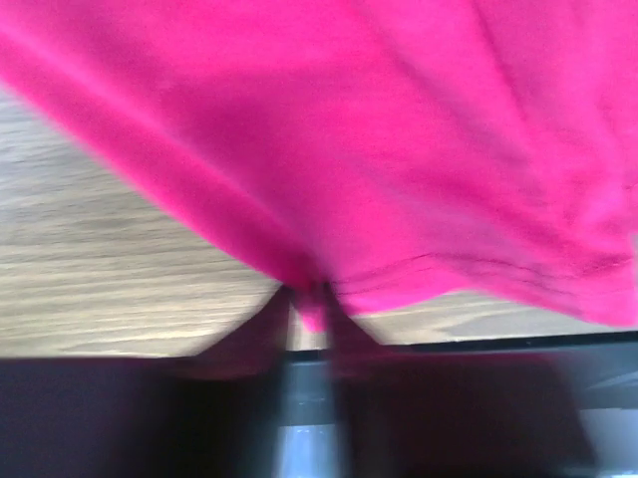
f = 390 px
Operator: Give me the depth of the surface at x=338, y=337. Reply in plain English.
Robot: The distance between the lens and the surface at x=338, y=337 is 8.9 cm.
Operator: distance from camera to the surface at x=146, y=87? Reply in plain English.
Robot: The distance from the camera to the surface at x=146, y=87 is 8.3 cm.
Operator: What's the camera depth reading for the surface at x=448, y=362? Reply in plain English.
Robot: The distance between the lens and the surface at x=448, y=362 is 3.4 cm.
